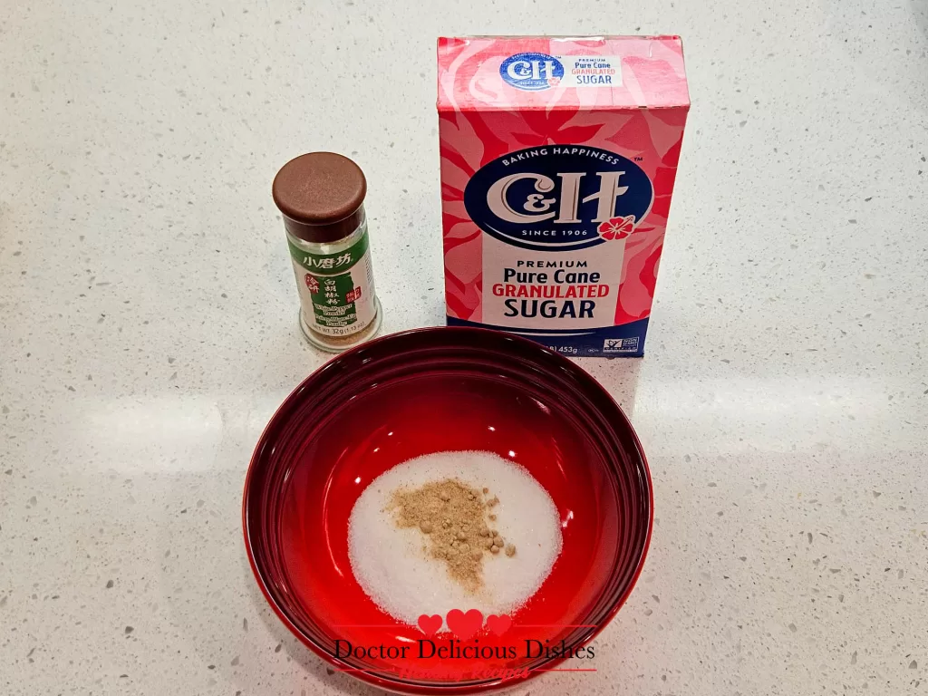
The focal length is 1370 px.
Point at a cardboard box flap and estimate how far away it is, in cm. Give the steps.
Position in the image: (561, 73)
Endpoints: (438, 73), (685, 73)
Span in the image = 685 - 438 = 247 px
Physical span ≈ 9.2 cm
Depth = focal length × physical span / span in the image = 1370 × 9.2 / 247 = 51.0 cm
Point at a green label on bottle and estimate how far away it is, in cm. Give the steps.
Position in the image: (336, 288)
Endpoints: (327, 255), (347, 334)
Span in the image = √((347 - 327)² + (334 - 255)²) = 81 px
Physical span ≈ 3.4 cm
Depth = focal length × physical span / span in the image = 1370 × 3.4 / 81 = 57.5 cm
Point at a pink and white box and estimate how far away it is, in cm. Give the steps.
Position in the image: (557, 184)
Endpoints: (552, 348), (564, 39)
Span in the image = √((564 - 552)² + (348 - 39)²) = 309 px
Physical span ≈ 11.8 cm
Depth = focal length × physical span / span in the image = 1370 × 11.8 / 309 = 52.3 cm
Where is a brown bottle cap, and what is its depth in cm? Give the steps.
Position in the image: (320, 196)
Endpoints: (274, 178), (362, 215)
Span in the image = √((362 - 274)² + (215 - 178)²) = 95 px
Physical span ≈ 3.8 cm
Depth = focal length × physical span / span in the image = 1370 × 3.8 / 95 = 54.8 cm
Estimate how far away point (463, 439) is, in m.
0.580
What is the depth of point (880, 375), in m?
0.598
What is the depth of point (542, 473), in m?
0.567
